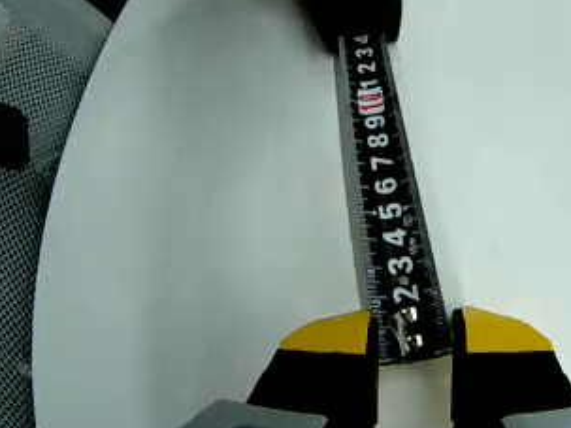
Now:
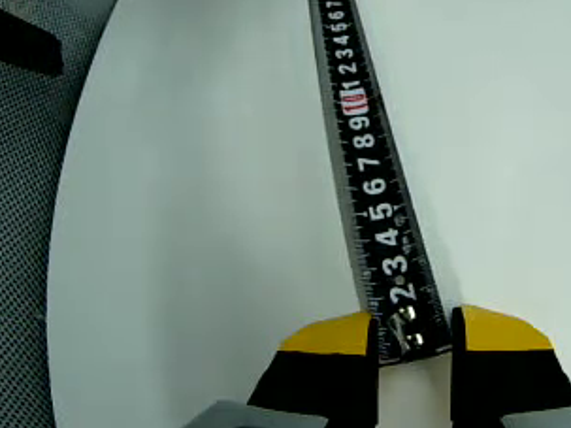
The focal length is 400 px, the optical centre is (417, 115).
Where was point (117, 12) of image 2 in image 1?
[103, 63]
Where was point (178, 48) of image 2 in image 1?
[168, 150]
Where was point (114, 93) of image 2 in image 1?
[92, 192]
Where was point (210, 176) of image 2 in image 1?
[215, 362]
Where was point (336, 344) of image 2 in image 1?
on the gripper
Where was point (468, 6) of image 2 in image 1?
[553, 162]
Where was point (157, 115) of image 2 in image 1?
[143, 250]
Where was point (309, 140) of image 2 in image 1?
hidden
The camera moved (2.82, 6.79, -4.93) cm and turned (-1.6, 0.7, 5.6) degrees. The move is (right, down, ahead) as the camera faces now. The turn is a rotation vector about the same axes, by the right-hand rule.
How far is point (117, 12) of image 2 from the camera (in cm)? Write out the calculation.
Same point in image 1: (103, 63)
Lens distortion: too large to triangulate
Depth by eye ~ 26.5 cm
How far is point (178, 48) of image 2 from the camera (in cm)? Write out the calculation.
Same point in image 1: (168, 150)
Lens distortion: too large to triangulate
Depth by eye ~ 22.0 cm
